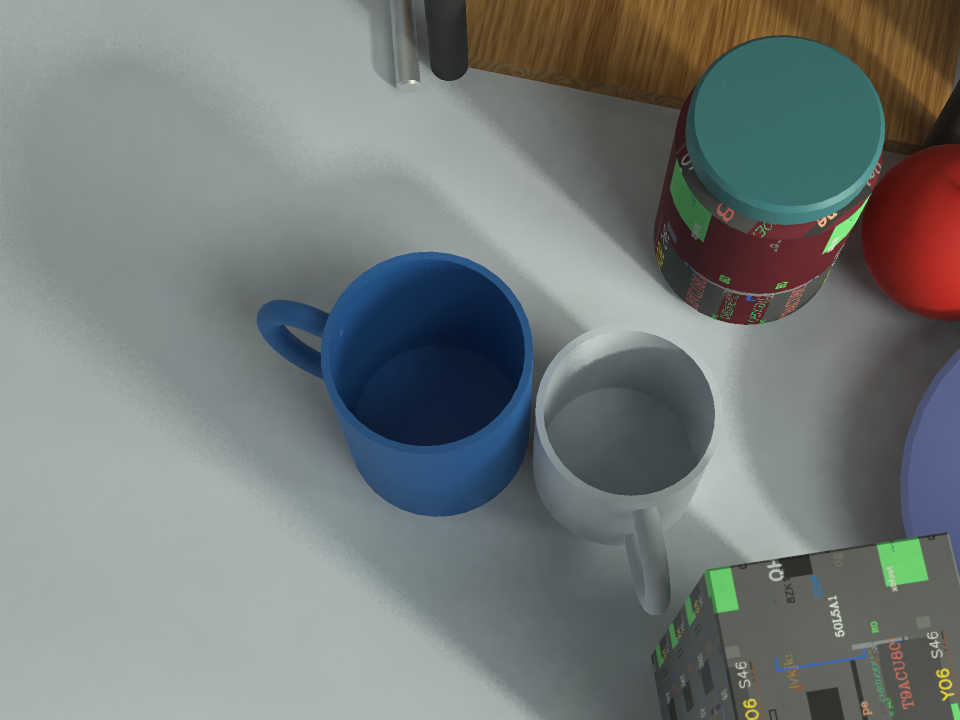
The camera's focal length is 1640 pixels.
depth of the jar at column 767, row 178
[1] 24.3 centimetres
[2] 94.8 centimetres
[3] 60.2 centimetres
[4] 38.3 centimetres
3

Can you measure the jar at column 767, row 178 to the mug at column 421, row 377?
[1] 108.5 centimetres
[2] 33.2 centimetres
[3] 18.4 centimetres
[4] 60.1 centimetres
3

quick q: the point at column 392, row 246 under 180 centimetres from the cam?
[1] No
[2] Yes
2

